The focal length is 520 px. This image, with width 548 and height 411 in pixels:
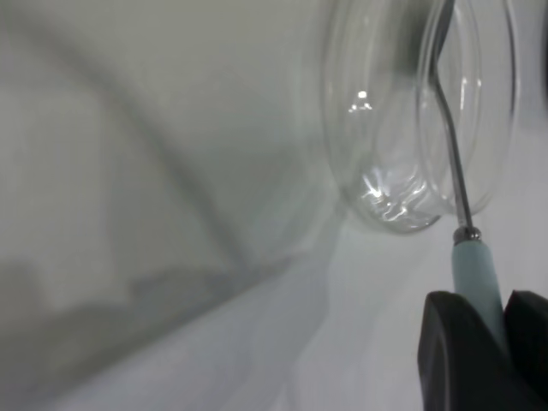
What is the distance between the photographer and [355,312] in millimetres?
178

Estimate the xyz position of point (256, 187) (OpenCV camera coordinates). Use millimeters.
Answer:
(-6, -6, 134)

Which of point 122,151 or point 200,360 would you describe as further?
point 200,360

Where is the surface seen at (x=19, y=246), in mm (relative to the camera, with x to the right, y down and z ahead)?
(-45, 6, 92)

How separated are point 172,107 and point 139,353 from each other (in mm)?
53

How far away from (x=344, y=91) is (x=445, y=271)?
109 millimetres

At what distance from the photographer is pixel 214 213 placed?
12.4 centimetres

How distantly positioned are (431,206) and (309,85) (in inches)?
3.52

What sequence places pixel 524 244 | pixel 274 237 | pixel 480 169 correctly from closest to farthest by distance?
pixel 274 237
pixel 480 169
pixel 524 244

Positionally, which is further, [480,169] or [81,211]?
[480,169]

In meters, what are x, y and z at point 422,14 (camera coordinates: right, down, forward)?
(0.049, -0.068, 0.184)

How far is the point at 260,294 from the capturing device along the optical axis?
0.141 meters

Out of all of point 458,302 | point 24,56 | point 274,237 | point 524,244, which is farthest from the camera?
point 524,244

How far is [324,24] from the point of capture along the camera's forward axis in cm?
14.5

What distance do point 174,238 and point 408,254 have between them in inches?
4.40

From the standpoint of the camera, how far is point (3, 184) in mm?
89

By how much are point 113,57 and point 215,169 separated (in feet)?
0.112

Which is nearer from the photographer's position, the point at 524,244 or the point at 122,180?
the point at 122,180

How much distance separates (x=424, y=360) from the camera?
0.413ft

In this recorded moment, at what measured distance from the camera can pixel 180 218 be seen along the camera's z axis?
4.61 inches

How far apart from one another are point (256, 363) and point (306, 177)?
0.053 meters

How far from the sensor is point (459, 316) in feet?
0.360

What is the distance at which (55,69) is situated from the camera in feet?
0.303
